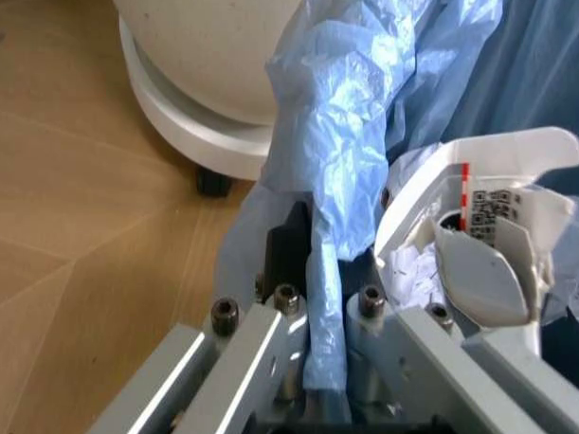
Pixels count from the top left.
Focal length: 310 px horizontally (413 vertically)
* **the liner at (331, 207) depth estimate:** 10.2 centimetres
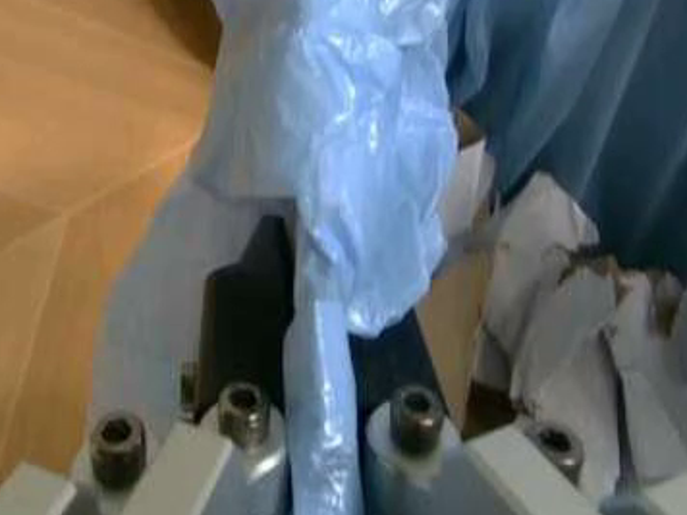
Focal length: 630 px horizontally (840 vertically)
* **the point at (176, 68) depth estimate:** 51.4 centimetres
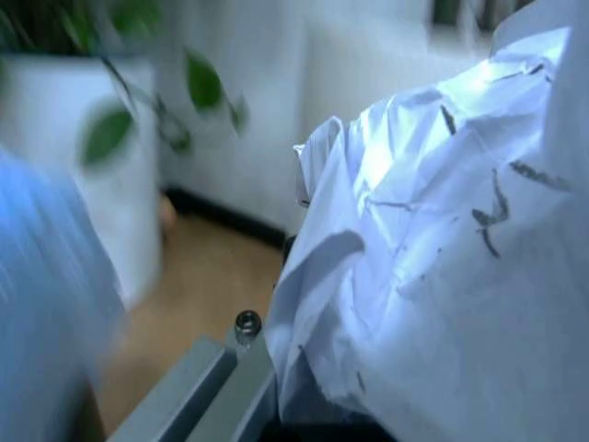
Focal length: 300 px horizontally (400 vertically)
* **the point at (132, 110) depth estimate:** 55.7 centimetres
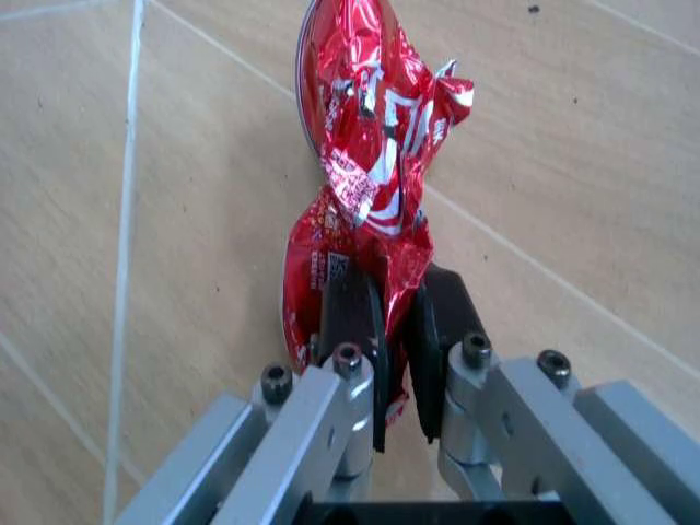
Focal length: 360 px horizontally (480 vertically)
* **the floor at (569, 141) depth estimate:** 17.3 centimetres
